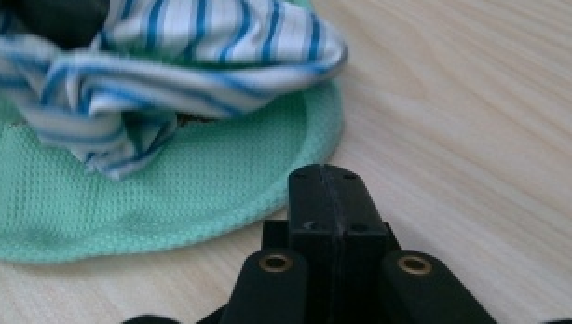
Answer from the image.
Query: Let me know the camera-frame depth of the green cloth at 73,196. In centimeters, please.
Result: 14 cm or so.
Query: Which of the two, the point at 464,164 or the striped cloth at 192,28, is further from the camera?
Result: Looks like the point at 464,164.
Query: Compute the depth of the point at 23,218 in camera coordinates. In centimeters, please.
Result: That's 14 cm.
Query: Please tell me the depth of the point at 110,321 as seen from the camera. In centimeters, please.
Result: Maybe 13 cm.
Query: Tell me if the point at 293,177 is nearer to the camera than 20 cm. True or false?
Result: True.
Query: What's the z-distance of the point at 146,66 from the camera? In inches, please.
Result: Depth: 4 in.
